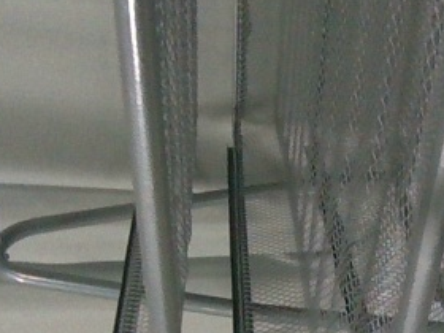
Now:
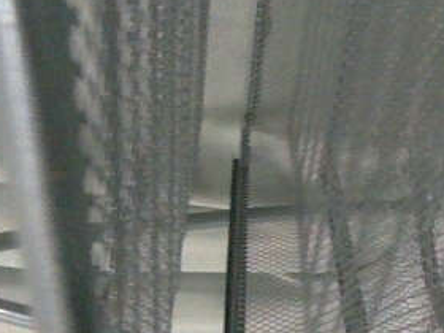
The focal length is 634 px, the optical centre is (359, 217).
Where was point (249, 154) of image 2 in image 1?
[241, 143]
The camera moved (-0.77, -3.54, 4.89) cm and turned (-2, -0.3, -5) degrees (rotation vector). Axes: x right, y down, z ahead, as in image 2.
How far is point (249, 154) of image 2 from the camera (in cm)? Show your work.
Match in image 1: (241, 143)
Lens distortion: small
Without the rotation = (241, 143) rotated by (2, 0.3, 5) degrees = (252, 111)
Parallax in y = 111 - 154 = -43 px
Pixels from centre = 111 - 217 = -106 px
Depth = (focal length × move down - pixels from centre × move ahead) / parallax = (634 × (-3.54) - (-106) × 4.89) / (-43) = (-2244.36 - (-518.34)) / (-43) = -1726.02 / (-43) = 40.1 cm
